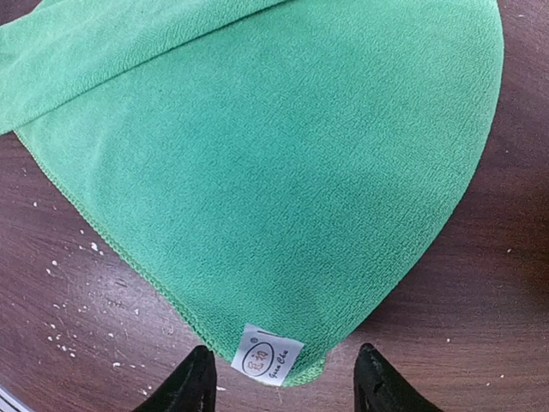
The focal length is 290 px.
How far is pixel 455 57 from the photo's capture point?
0.410 ft

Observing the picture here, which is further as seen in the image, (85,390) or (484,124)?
(85,390)

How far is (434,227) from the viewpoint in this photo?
12.4 centimetres

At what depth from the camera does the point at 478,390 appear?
0.414 feet

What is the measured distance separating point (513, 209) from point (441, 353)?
89 mm

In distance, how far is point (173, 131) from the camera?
0.14m

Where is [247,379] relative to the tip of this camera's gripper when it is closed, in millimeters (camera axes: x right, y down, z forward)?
(-19, 40, 45)

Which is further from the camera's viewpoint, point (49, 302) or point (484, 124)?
point (49, 302)

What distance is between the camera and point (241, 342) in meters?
0.12

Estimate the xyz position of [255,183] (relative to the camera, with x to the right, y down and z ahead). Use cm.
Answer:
(-1.1, -1.0, 13.4)

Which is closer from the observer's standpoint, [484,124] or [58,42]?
[484,124]

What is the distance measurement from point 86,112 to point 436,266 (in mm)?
215

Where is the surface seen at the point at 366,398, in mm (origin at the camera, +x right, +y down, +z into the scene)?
(29, 64, 78)

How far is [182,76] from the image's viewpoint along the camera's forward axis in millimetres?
138

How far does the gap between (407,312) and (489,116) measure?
0.369 feet

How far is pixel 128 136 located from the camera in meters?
0.14

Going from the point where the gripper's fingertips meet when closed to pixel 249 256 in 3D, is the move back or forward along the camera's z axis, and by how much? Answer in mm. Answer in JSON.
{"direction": "forward", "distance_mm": 40}

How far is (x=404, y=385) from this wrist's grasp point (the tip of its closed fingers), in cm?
4.4

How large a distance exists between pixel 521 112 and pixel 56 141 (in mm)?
288

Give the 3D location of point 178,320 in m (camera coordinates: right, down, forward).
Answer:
(-0.053, 0.061, 0.140)

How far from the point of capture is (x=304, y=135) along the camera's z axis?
13.2 centimetres

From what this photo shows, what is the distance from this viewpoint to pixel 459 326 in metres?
0.13

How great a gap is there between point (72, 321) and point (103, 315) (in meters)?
0.03

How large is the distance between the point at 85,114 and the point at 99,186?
4.8 centimetres

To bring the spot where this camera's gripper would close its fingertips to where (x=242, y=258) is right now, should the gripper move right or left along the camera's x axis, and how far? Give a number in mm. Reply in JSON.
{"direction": "left", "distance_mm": 19}
